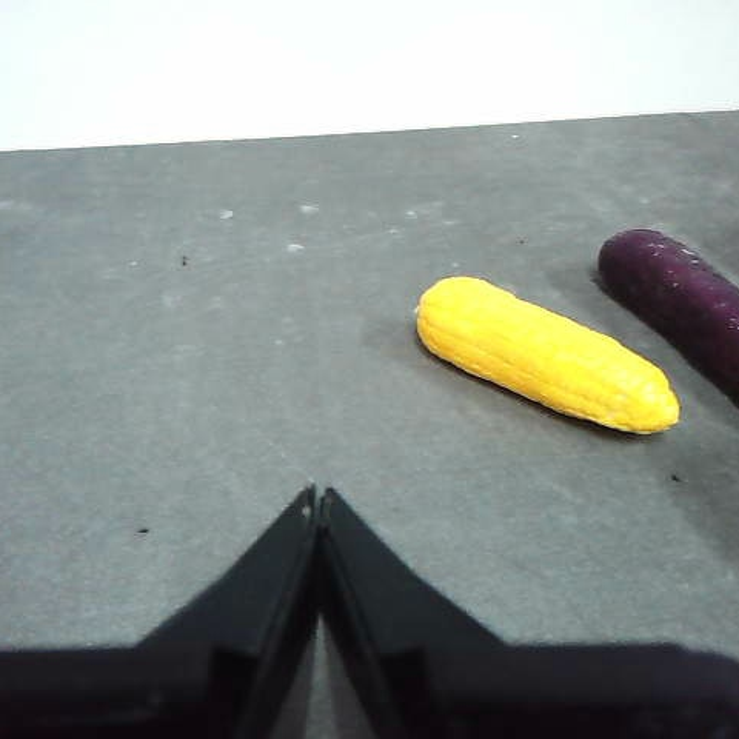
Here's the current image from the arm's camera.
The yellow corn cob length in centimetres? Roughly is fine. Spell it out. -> Thirteen centimetres.
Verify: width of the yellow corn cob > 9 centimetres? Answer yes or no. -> No.
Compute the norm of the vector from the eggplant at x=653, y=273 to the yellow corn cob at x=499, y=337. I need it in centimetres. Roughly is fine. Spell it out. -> Twelve centimetres.
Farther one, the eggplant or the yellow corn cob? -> The eggplant.
